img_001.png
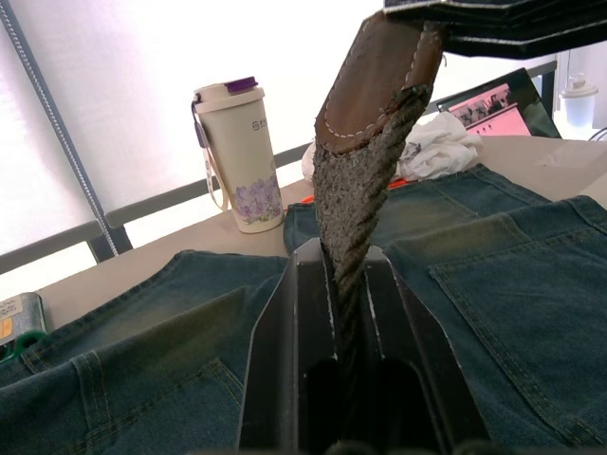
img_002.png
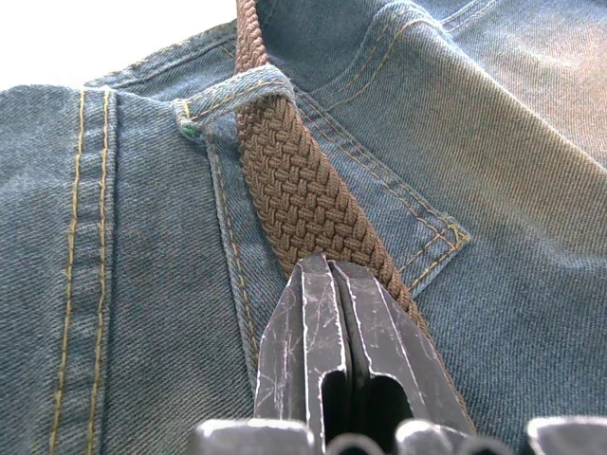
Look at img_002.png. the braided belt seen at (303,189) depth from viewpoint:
11 centimetres
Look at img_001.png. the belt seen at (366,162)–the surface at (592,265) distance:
30 centimetres
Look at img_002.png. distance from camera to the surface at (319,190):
11 centimetres
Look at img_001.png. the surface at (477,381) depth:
21 centimetres
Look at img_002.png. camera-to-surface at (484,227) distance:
12 centimetres
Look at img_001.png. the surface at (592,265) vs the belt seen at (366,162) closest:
The belt seen at (366,162)
